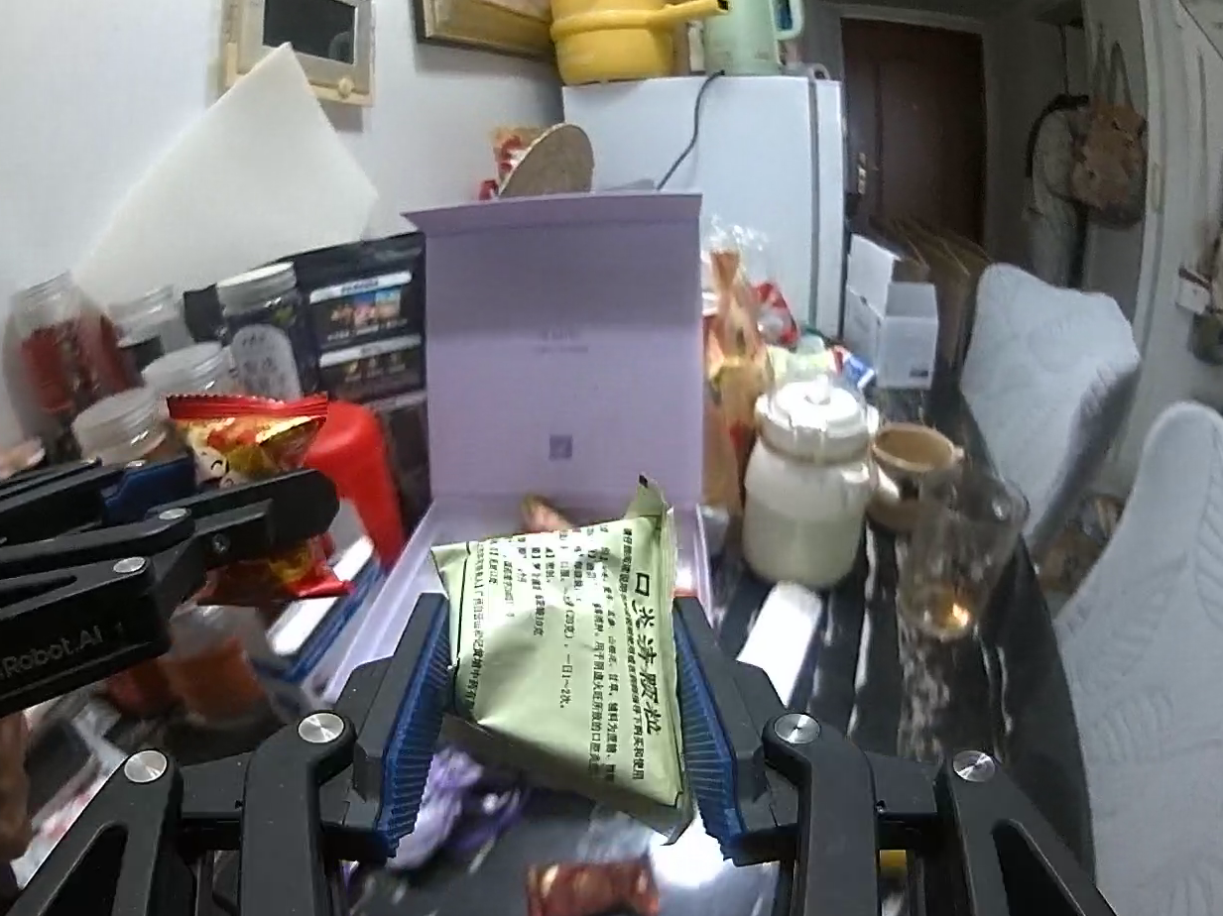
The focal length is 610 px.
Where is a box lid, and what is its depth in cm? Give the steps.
Pixel: (563, 351)
Edge pixels: (427, 354), (701, 348)
Size in the image = √((701 − 427)² + (354 − 348)²) = 274 px
True size ≈ 22.1 cm
Depth = focal length × true size ÷ size in the image = 610 × 22.1 ÷ 274 = 49.2 cm
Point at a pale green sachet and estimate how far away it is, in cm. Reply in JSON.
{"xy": [563, 655], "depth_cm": 10.4}
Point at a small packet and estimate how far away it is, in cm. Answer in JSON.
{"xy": [244, 440], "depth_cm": 14.7}
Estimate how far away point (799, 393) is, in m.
0.41
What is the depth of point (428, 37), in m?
0.70
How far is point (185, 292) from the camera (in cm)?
45.4
